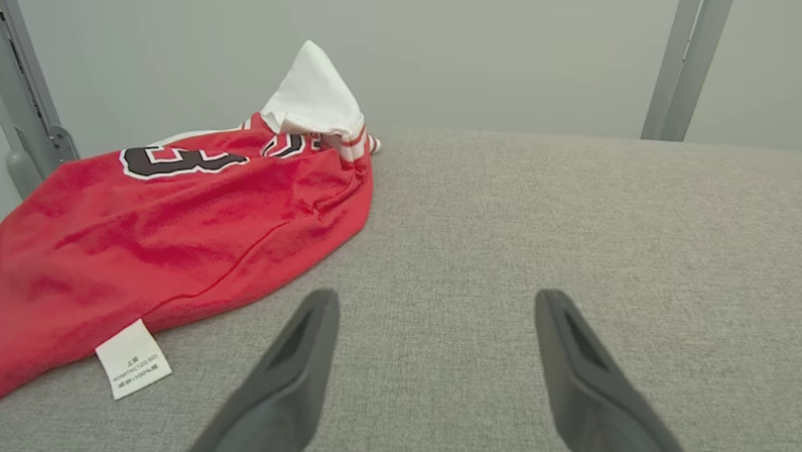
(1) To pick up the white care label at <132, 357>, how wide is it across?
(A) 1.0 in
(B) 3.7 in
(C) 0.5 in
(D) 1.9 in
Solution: A
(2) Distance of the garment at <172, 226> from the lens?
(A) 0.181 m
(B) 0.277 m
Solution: B
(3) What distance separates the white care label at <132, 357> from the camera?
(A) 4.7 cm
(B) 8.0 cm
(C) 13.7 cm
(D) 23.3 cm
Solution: D
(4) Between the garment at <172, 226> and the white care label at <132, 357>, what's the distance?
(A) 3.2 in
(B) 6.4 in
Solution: A
